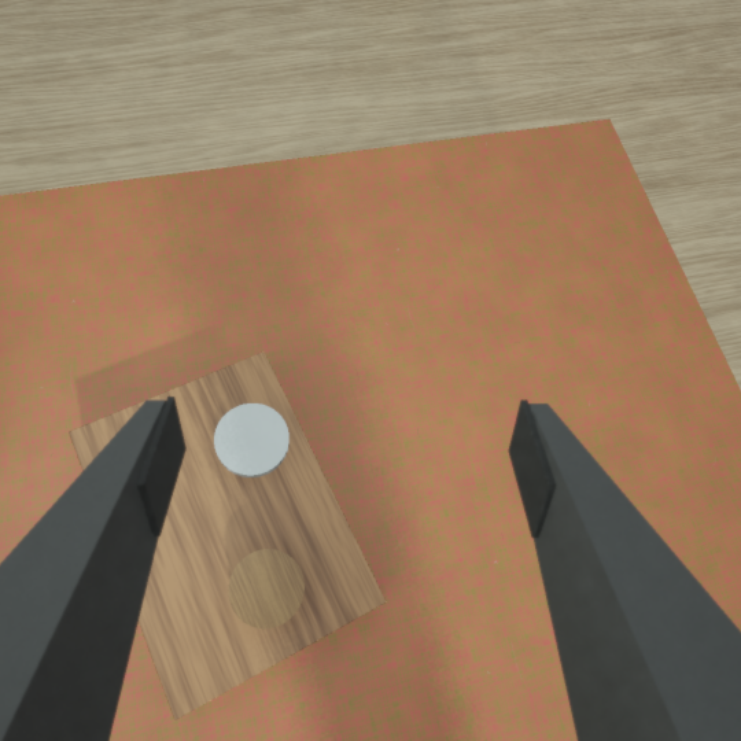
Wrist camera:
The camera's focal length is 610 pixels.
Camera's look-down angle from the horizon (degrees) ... 68
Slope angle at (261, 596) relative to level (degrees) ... 0
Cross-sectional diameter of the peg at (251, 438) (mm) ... 54
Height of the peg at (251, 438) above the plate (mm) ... 9
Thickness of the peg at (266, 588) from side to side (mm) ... 49
